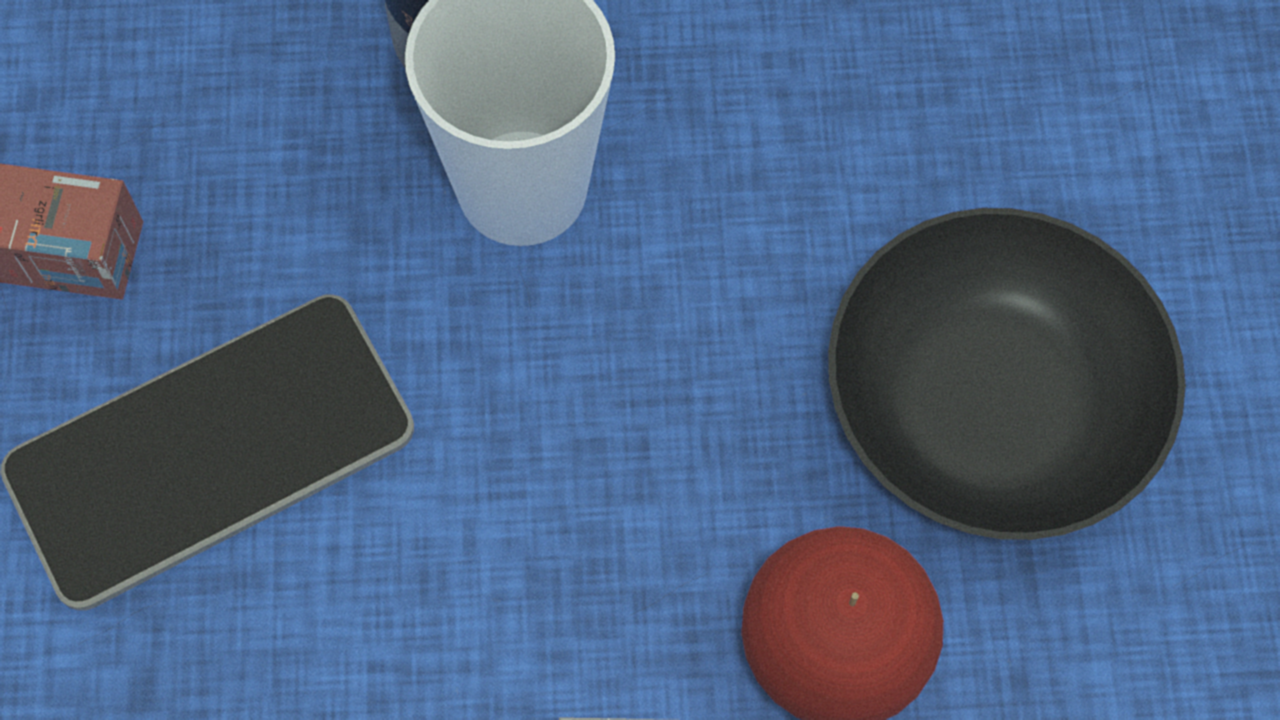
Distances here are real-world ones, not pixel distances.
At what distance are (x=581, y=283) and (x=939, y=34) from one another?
20.7cm

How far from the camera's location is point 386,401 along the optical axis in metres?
0.85

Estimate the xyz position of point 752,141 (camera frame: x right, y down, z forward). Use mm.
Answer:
(51, -98, 907)

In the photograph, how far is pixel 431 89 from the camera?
2.704 ft

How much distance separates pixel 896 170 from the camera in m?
0.90

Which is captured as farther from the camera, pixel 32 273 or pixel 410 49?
pixel 32 273

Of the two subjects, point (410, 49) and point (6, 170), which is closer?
point (410, 49)

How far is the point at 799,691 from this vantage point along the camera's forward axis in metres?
0.76

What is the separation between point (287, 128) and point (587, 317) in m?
0.16

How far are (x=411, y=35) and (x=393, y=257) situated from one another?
0.406 feet

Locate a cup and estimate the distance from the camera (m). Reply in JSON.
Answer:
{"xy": [513, 97], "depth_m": 0.880}

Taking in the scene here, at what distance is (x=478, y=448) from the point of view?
2.792 feet

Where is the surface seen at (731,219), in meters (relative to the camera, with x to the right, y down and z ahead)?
(0.041, -0.062, 0.892)

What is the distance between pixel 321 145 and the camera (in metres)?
0.90

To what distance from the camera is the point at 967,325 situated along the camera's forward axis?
0.87 m

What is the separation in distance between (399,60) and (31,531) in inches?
10.52

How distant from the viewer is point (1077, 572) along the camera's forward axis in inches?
32.83
